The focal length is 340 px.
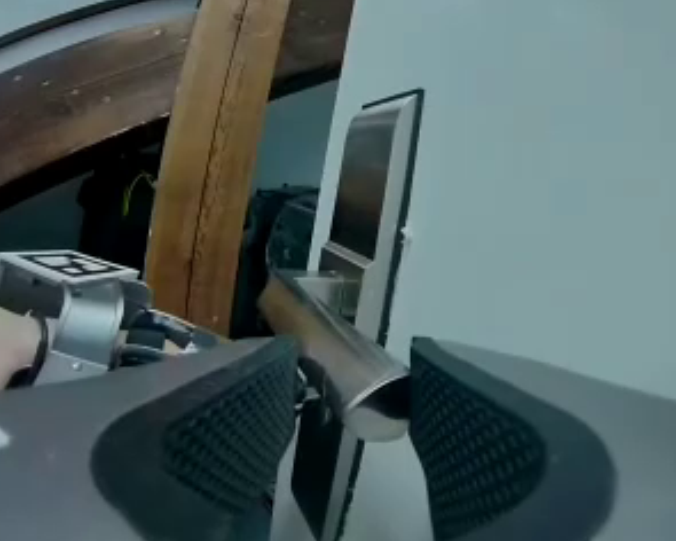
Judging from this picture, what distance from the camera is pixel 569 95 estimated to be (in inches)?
4.38

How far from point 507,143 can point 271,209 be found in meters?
1.207

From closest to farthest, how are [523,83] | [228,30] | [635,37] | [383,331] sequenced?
[635,37], [523,83], [383,331], [228,30]

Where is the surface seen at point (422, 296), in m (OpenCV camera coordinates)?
(0.047, 0.016, 0.193)

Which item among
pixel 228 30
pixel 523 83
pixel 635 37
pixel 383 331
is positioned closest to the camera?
pixel 635 37

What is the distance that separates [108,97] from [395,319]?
666mm

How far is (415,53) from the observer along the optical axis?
196mm

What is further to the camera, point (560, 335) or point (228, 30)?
point (228, 30)

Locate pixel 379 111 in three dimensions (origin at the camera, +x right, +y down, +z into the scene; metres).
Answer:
(0.028, -0.107, 0.215)

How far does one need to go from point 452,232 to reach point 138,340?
180 millimetres

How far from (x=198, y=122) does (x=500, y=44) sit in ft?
1.630

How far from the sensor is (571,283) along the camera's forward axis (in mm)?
119

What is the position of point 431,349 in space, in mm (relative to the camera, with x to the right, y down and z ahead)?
(25, 22, 96)

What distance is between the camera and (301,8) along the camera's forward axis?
0.641 meters

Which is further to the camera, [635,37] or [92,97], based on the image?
[92,97]

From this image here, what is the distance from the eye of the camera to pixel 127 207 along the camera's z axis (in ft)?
3.215

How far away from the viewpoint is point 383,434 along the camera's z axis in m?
0.113

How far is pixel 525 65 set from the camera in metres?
0.127

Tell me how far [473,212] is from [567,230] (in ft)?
0.165

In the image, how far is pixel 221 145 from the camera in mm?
533

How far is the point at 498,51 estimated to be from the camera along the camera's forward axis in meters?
0.140

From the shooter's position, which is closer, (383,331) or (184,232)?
(383,331)

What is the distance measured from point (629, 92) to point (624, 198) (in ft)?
0.130
